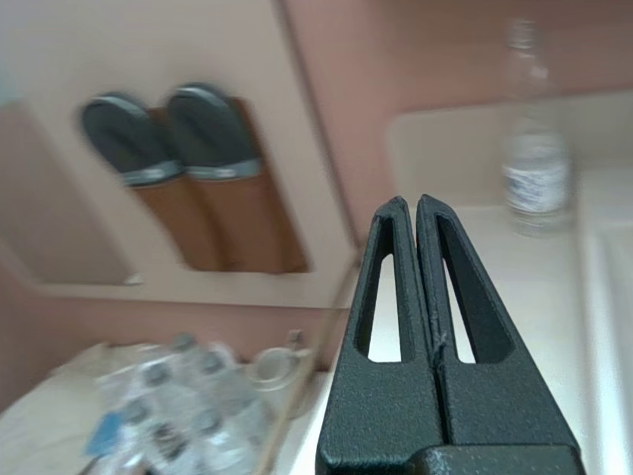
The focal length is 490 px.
What is the direct line distance between the counter near (542,290) and pixel (25,58)?

Roughly 698 mm in a straight line.

Please give distance of pixel (183,199) from pixel (588,423).

I'd say 561 mm.

Find the distance between pixel (198,212) and pixel (382,42).

That's roughly 346 mm.

